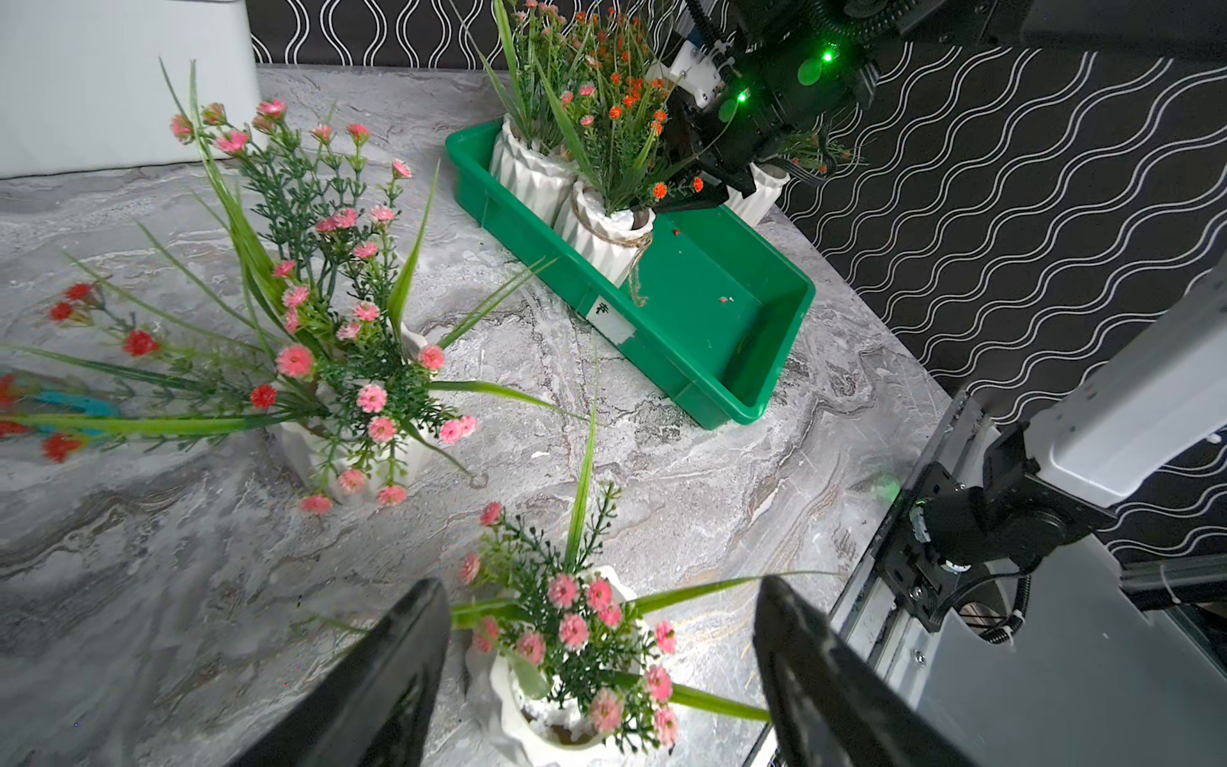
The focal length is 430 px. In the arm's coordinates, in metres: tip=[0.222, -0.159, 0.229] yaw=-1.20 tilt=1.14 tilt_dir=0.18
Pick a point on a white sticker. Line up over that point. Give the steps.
White sticker: pixel (602, 315)
Spot straight below the gripper: (530, 638)
Offset right in the image ≈ 0.073 m
Offset up in the image ≈ 0.261 m
Image right, in the arm's axes = (cos(yaw), sin(yaw)) = (cos(-1.20), sin(-1.20)) = (0.362, -0.932)
Image up, in the arm's axes = (-sin(yaw), cos(yaw)) = (0.932, 0.362)
Move = offset right × image right + offset up × image up = 0.073 × (0.362, -0.932) + 0.261 × (0.932, 0.362) = (0.270, 0.026) m
Goal = tip + move = (0.222, -0.159) + (0.270, 0.026) = (0.492, -0.133) m
Length of the move = √(0.270² + 0.026²) = 0.271 m
Lined up before the move (within 0.02 m)? 0.271 ≥ 0.02, so no
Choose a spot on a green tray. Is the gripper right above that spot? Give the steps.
Green tray: pixel (709, 347)
Spot straight below the gripper: (530, 638)
Offset right in the image ≈ 0.213 m
Offset up in the image ≈ 0.286 m
Image right, in the arm's axes = (cos(yaw), sin(yaw)) = (cos(-1.20), sin(-1.20)) = (0.362, -0.932)
Image up, in the arm's axes = (-sin(yaw), cos(yaw)) = (0.932, 0.362)
Move = offset right × image right + offset up × image up = 0.213 × (0.362, -0.932) + 0.286 × (0.932, 0.362) = (0.344, -0.095) m
Goal = tip + move = (0.222, -0.159) + (0.344, -0.095) = (0.566, -0.254) m
Length of the move = √(0.344² + (-0.095)²) = 0.357 m
Lined up (within 0.02 m)? 0.357 ≥ 0.02, so no
